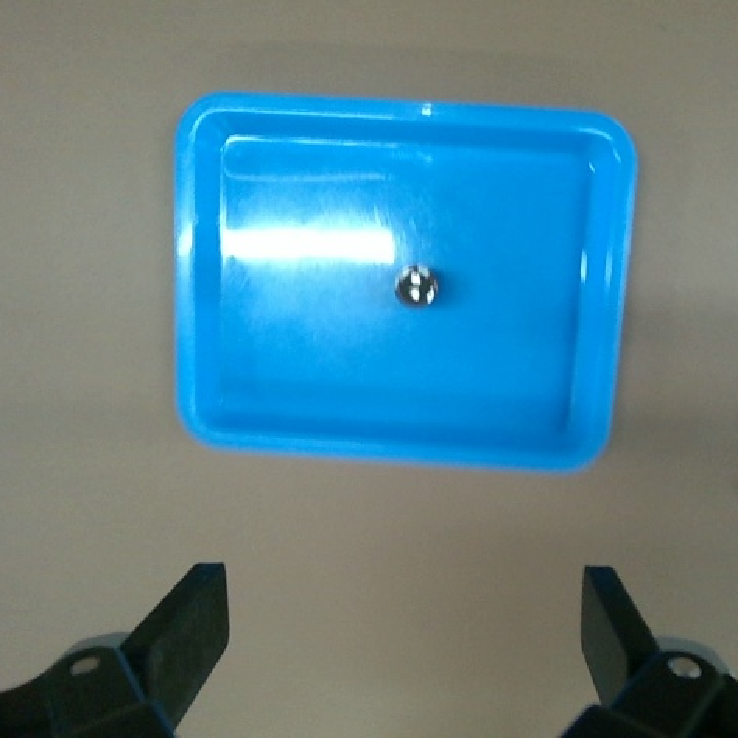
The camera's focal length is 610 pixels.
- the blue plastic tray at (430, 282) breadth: 33.5 cm
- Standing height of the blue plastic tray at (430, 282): 2.9 cm
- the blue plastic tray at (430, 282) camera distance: 42.6 cm
